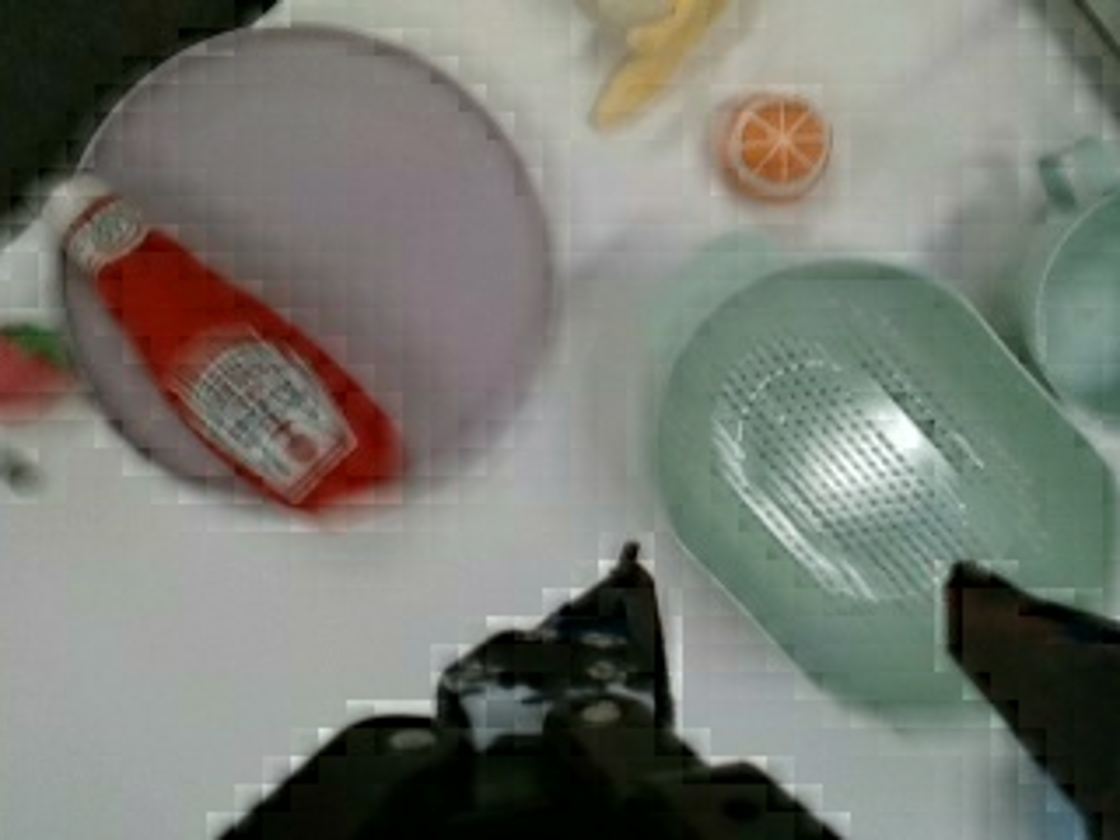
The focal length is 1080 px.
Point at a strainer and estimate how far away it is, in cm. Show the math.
Position in the image: (887, 463)
Edges: (740, 601), (1018, 360)
Span in pixels = sqrt((1018 - 740)^2 + (601 - 360)^2) = 368 px
Physical span ≈ 17.9 cm
Distance from the camera = focal length * physical span / span in pixels = 1080 * 17.9 / 368 = 52.5 cm
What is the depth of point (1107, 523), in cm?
52.7
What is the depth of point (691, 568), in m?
0.575
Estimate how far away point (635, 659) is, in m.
0.124
